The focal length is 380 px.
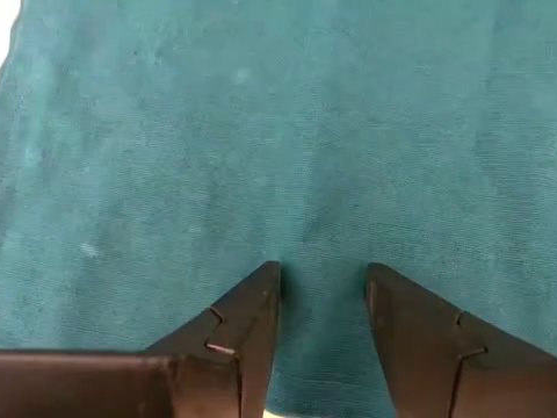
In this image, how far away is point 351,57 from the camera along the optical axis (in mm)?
123

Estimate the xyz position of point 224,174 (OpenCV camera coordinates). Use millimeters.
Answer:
(-17, -11, 120)

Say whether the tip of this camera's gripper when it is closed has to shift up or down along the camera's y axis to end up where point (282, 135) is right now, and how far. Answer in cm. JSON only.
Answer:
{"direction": "up", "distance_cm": 4.4}

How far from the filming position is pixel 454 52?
0.12m

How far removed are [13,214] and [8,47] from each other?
0.209 ft

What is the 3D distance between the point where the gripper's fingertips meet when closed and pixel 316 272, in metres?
0.003

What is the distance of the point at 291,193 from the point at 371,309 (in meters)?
0.04

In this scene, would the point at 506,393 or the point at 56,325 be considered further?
the point at 56,325

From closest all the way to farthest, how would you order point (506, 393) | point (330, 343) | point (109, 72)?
point (506, 393) < point (330, 343) < point (109, 72)

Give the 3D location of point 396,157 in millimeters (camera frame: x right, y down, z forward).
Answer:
(37, -16, 116)

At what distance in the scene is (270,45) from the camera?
127 millimetres

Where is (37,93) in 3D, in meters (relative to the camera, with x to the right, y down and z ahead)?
(-0.083, -0.040, 0.131)

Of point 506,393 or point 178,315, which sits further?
point 178,315

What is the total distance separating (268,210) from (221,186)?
0.02 meters

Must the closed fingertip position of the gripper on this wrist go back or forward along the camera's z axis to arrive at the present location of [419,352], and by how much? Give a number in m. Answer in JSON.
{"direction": "back", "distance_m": 0.038}

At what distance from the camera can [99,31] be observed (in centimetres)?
13.4

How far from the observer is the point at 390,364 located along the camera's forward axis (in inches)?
3.39

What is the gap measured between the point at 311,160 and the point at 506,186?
0.06 metres

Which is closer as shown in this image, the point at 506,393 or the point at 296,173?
the point at 506,393

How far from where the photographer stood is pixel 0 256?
12.1 cm

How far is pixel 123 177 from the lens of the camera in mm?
122

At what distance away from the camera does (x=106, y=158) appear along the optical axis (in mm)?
124

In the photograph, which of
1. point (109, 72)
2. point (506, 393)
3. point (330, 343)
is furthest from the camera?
point (109, 72)

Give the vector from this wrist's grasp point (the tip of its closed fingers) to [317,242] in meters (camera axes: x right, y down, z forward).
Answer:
(-0.001, -0.010, 0.003)

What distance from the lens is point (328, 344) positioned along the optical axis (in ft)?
0.34

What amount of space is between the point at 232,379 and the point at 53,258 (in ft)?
0.30
